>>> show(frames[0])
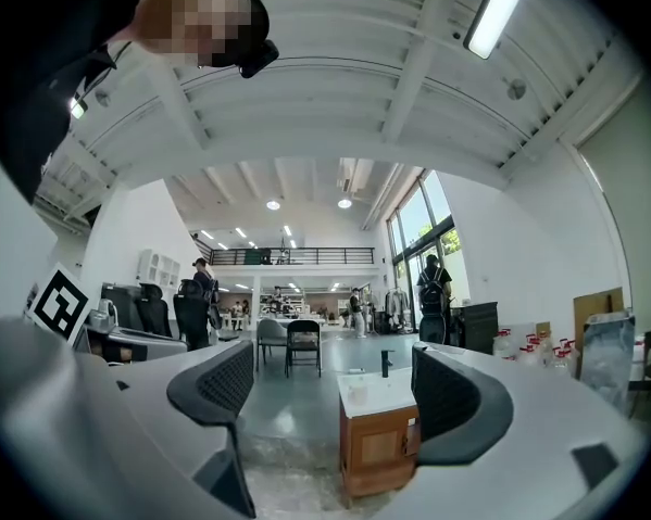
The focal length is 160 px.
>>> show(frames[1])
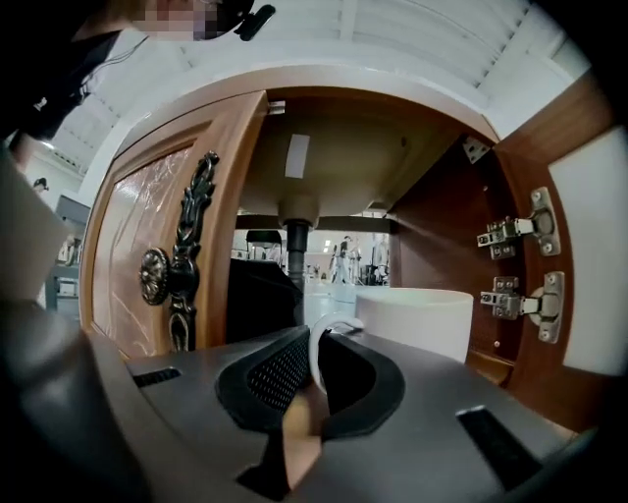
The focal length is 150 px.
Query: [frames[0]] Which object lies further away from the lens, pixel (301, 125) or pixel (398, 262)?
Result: pixel (398, 262)
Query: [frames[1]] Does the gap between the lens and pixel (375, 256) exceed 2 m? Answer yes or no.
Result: yes
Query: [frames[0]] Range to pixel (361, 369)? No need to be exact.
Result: 2.0 m
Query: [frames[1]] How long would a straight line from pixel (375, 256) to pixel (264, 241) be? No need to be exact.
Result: 3.8 m
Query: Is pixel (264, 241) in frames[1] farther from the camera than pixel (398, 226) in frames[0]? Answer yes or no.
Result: no
